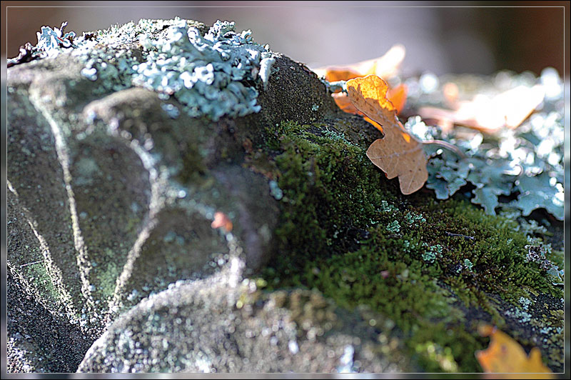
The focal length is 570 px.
Query: Depth of the surface at [507, 306] from the viewer?
(A) 4.6 inches
(B) 7.8 inches
Result: B
Query: closest to cam between the foliose lichen patch at [172, 63] and the yellow-orange leaf tip at [395, 135]?
(A) the foliose lichen patch
(B) the yellow-orange leaf tip
Result: A
Query: Where along the depth axis is the surface at [276, 285], counting from the camera?
(A) 14.1 inches
(B) 56.7 inches
(C) 7.0 inches
(D) 28.3 inches
Result: C
Query: Find the depth of the surface at [354, 316].
(A) 6.9 inches
(B) 4.2 inches
Result: A
